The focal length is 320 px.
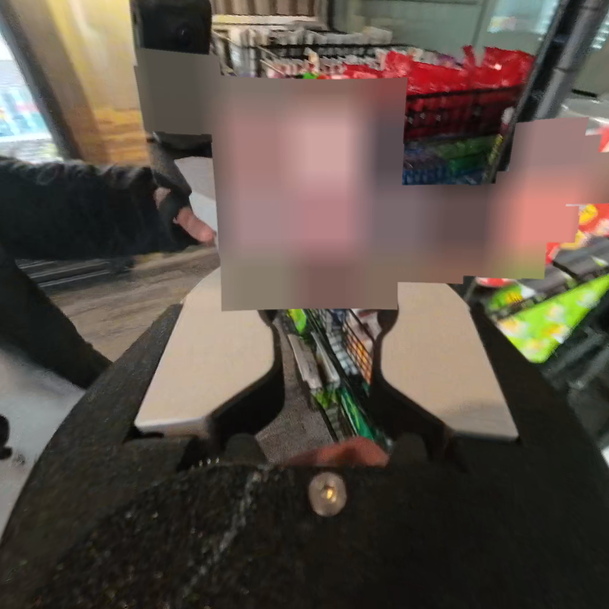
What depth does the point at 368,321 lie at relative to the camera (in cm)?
59.5

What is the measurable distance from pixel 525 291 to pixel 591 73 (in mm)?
418

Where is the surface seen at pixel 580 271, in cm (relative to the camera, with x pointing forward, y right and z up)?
(42.1, 39.5, 4.8)

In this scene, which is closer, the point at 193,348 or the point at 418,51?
the point at 193,348

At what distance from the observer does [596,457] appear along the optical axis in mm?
57

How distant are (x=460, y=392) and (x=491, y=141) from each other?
52.2cm

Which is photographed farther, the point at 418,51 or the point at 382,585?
the point at 418,51

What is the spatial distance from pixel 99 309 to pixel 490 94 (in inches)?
74.10

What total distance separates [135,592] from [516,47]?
920 mm

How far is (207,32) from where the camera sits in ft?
0.646

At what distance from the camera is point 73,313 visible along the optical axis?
5.638ft

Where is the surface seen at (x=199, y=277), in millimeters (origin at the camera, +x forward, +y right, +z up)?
(1891, -592, 168)

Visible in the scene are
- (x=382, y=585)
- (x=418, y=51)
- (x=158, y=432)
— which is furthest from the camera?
(x=418, y=51)

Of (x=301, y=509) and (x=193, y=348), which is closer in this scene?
(x=301, y=509)

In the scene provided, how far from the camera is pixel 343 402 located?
814 mm

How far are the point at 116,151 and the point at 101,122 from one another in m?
0.135

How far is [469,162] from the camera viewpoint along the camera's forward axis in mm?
422

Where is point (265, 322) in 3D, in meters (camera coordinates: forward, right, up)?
(0.089, -0.010, -0.004)

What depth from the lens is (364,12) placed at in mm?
921

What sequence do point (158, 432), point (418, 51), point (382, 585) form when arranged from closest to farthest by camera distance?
point (382, 585)
point (158, 432)
point (418, 51)

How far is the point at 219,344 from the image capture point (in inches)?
3.20

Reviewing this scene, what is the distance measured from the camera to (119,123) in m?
1.439

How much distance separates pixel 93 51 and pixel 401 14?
1190 mm
